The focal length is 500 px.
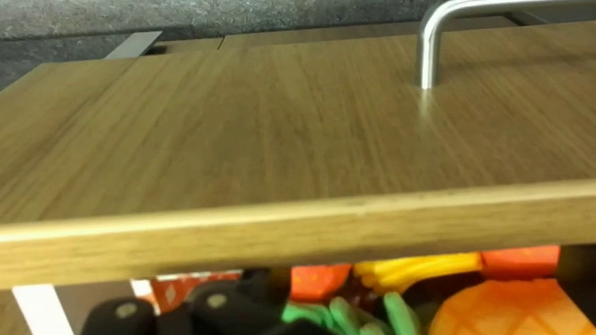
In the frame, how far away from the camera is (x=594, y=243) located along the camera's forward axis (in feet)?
0.435

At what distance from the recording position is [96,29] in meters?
0.950

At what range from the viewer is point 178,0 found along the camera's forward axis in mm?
924

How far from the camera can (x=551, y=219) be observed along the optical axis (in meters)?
0.127

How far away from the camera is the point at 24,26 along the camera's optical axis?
949 millimetres

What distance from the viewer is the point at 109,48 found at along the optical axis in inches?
28.57

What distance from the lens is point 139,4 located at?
927 millimetres

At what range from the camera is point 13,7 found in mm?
935

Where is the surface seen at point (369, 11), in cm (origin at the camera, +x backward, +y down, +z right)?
(-92.9, -28.9, 13.4)

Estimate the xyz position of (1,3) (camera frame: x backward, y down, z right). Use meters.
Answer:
(-0.931, -0.295, -0.532)

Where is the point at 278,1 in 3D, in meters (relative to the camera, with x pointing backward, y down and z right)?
(-0.922, -0.304, -0.034)

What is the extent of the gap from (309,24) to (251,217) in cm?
86.1

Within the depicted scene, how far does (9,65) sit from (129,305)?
2.244ft

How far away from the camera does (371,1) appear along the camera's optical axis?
3.024 feet
